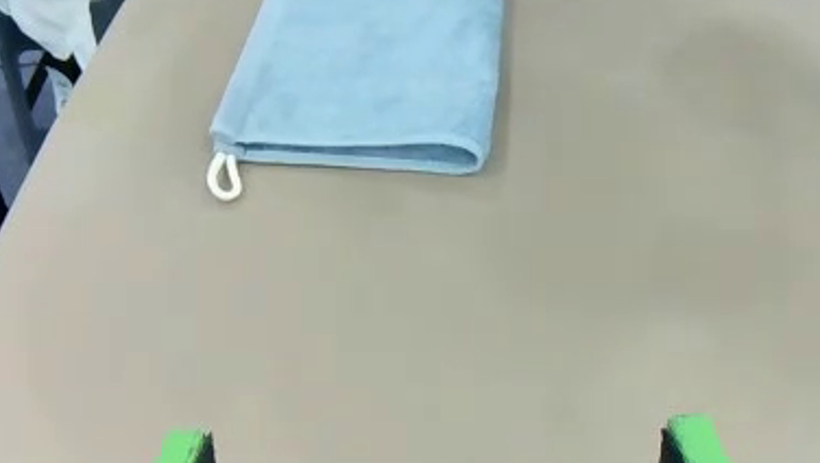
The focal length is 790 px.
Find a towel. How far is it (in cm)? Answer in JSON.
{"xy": [369, 57], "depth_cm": 52.9}
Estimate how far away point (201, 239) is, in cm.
43.7
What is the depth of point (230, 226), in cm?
44.3
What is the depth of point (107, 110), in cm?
49.8
